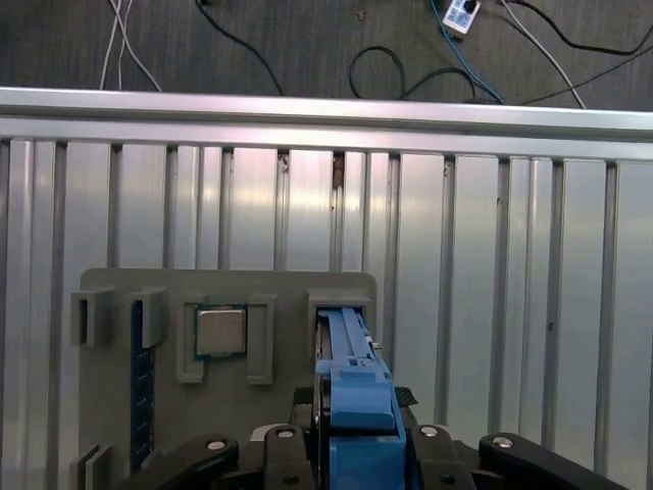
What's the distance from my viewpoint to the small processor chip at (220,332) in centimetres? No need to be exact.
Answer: 27 cm or so.
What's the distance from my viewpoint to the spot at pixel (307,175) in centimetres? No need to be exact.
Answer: 29 cm or so.
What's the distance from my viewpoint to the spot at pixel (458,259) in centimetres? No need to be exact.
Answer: 29 cm or so.
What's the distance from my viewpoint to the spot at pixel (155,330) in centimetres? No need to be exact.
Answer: 27 cm or so.
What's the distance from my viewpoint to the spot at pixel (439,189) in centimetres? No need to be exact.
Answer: 29 cm or so.
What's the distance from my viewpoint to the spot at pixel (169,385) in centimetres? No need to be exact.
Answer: 28 cm or so.
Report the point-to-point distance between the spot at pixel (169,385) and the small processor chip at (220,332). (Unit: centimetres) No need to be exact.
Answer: Roughly 6 cm.
